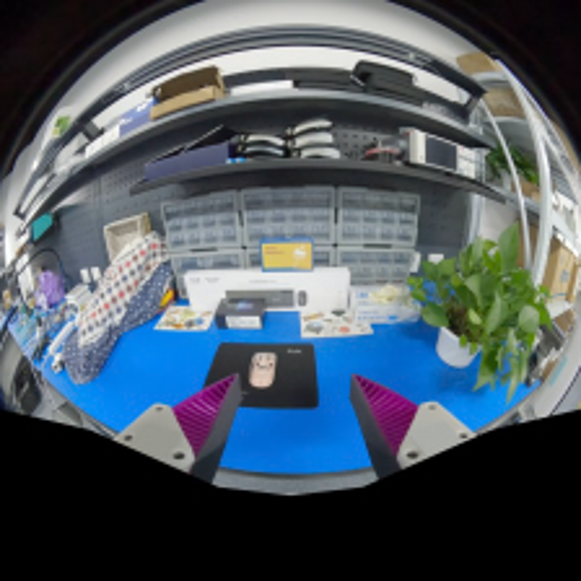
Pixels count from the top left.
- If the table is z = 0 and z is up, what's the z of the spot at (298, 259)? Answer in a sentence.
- It's 18.1 cm up.
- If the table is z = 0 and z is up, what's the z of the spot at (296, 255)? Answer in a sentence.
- It's 19.5 cm up.
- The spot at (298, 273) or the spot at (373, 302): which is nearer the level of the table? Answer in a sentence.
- It's the spot at (373, 302).
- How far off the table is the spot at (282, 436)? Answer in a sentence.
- Its height is 0.0 cm.
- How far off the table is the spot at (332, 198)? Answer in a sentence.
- Its height is 35.3 cm.
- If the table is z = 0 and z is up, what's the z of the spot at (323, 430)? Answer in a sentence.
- Its height is 0.0 cm.
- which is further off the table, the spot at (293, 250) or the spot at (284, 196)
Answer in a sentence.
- It's the spot at (284, 196).
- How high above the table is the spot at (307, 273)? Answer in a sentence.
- It's 13.6 cm up.
